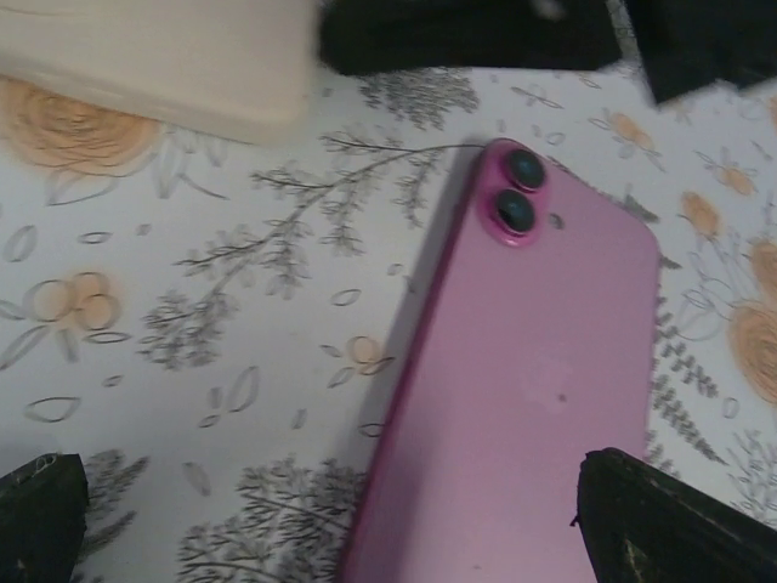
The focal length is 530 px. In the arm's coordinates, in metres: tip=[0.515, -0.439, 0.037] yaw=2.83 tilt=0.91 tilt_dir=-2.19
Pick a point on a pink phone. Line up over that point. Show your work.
Pink phone: pixel (531, 389)
Where the gripper would land: (293, 487)
Offset right in the picture ≈ 0.063 m
Offset up in the picture ≈ 0.024 m
Picture right, in the arm's axes = (cos(yaw), sin(yaw)) = (cos(2.83), sin(2.83)) = (-0.952, 0.307)
Picture up, in the arm's axes = (-sin(yaw), cos(yaw)) = (-0.307, -0.952)
Move = offset right × picture right + offset up × picture up = 0.063 × (-0.952, 0.307) + 0.024 × (-0.307, -0.952) = (-0.067, -0.004) m
New position = tip + move = (0.515, -0.439) + (-0.067, -0.004) = (0.448, -0.443) m
Length of the move = √((-0.067)² + (-0.004)²) = 0.067 m
Lined up before the move (within 0.02 m)? 0.067 ≥ 0.02, so no
